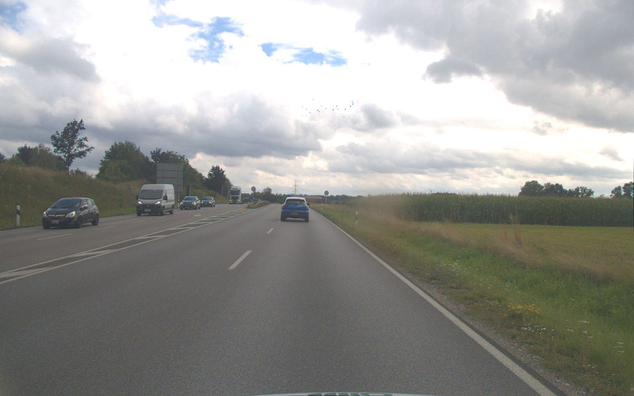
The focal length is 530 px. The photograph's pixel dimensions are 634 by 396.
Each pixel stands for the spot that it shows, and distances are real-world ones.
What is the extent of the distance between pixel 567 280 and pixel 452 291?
297cm

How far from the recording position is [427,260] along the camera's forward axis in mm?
13988

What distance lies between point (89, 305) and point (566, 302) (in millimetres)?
7918

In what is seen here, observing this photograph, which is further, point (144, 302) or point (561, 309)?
point (561, 309)

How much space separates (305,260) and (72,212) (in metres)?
17.2

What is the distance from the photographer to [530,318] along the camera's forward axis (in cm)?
691

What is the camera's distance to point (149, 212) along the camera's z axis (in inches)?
1650

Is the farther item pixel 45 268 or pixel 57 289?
pixel 45 268

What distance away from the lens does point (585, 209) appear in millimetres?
46455

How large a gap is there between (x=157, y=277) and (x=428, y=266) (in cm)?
639

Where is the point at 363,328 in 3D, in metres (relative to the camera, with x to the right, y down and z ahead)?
(0.50, 1.55, 6.48)

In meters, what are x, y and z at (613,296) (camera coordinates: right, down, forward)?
(4.95, 1.65, 9.06)

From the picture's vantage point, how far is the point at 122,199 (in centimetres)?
5333

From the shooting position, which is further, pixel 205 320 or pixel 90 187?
pixel 90 187

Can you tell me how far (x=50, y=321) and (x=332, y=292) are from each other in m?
4.18

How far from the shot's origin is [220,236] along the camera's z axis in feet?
69.4

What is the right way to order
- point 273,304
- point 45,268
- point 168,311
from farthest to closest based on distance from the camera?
point 45,268 → point 273,304 → point 168,311

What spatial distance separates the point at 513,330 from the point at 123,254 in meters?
11.1

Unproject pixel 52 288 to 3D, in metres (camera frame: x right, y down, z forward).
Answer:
(-4.60, 1.52, 9.09)

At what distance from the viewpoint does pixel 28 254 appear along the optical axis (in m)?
14.6

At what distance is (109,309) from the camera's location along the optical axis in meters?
7.37

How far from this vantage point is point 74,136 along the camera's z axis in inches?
1906

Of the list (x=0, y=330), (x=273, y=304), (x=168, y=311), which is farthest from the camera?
(x=273, y=304)
